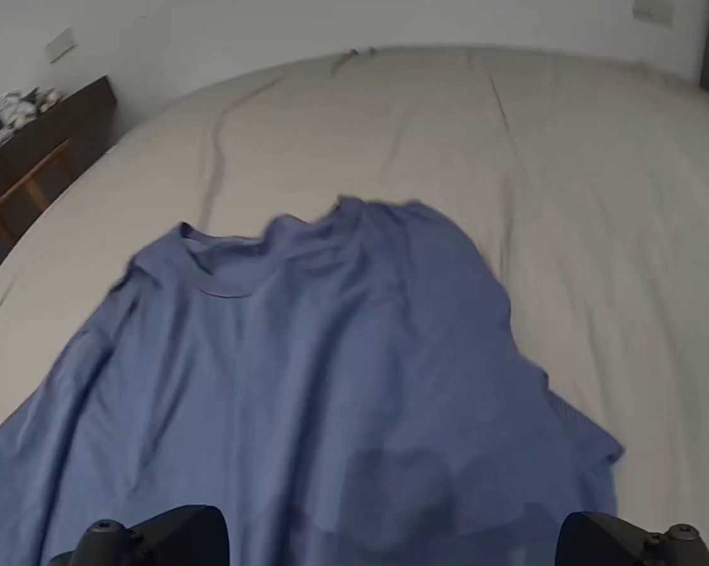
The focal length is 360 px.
Roughly how far is point (347,218) from point (676,113) in the actual scene in millimetres?
Answer:
642
Between point (180,400) and point (209,235), what's closest to the camera?
Answer:
point (180,400)
Estimate the distance between the camera and point (347,218). (in millimetres)
Answer:
318
For point (676,113) and point (442,516), which is farther from the camera?
Answer:
point (676,113)
